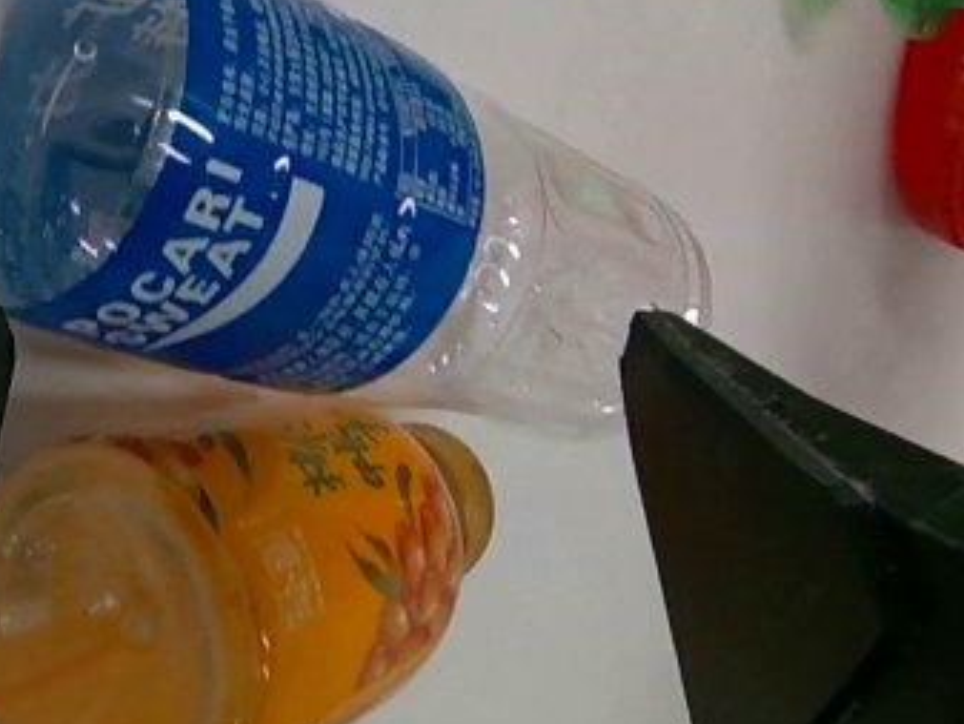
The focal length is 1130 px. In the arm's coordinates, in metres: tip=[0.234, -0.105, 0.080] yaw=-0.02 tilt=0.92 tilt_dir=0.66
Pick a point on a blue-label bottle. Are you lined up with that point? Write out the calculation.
Blue-label bottle: at (213, 193)
Spot straight below the gripper: (280, 315)
Offset right in the picture ≈ -0.011 m
Offset up in the picture ≈ 0.021 m
Picture right, in the arm's axes = (cos(yaw), sin(yaw)) = (cos(-0.02), sin(-0.02)) = (1.000, -0.020)
Picture up, in the arm's axes = (-sin(yaw), cos(yaw)) = (0.020, 1.000)
Move = offset right · picture right + offset up · picture up = -0.011 · (1.000, -0.020) + 0.021 · (0.020, 1.000) = (-0.011, 0.021) m
New position = tip + move = (0.234, -0.105) + (-0.011, 0.021) = (0.223, -0.084) m
Distance to move = √((-0.011)² + 0.021²) = 0.024 m
Lined up (within 0.02 m)? 0.024 ≥ 0.02, so no
